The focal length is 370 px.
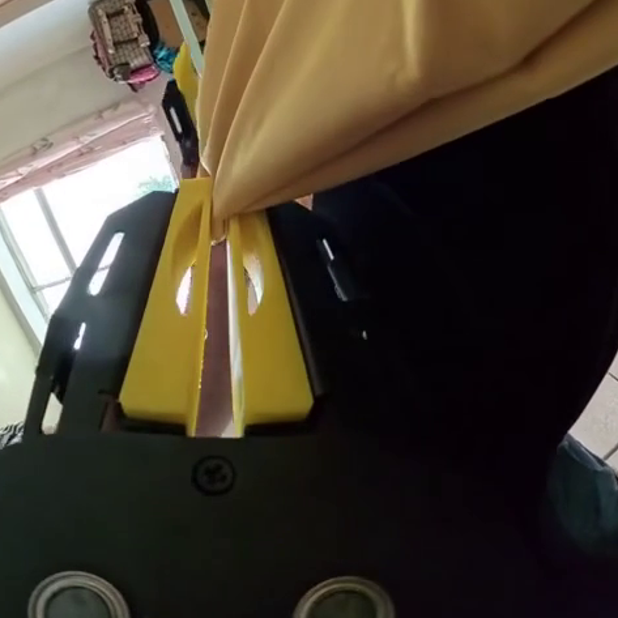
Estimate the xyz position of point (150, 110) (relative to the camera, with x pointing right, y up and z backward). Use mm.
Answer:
(-1183, 1488, -2318)

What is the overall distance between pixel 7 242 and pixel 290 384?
13.062 ft

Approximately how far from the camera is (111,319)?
0.069 meters

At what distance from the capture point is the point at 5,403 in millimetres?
2708

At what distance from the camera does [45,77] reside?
198.7 cm

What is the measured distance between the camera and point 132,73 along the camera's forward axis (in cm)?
168.7

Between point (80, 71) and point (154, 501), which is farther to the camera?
point (80, 71)

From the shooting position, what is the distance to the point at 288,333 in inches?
3.10

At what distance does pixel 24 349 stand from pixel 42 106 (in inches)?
97.13

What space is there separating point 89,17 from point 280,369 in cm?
256.1

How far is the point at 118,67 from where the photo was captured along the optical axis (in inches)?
62.41

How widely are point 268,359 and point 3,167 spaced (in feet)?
11.649

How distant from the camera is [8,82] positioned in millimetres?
1891

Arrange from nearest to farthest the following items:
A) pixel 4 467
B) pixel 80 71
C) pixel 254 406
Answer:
pixel 4 467
pixel 254 406
pixel 80 71

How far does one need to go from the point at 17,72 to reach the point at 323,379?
3335 mm

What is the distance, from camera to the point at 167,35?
1669 millimetres

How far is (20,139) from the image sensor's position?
2180 millimetres

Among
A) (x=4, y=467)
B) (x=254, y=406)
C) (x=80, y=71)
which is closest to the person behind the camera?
(x=4, y=467)

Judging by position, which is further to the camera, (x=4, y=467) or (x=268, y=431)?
(x=268, y=431)

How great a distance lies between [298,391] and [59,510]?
4.6cm

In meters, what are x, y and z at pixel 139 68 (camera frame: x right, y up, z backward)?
(-0.986, 1.413, -1.691)

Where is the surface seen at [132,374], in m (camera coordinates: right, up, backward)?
(-0.032, -0.014, -0.065)
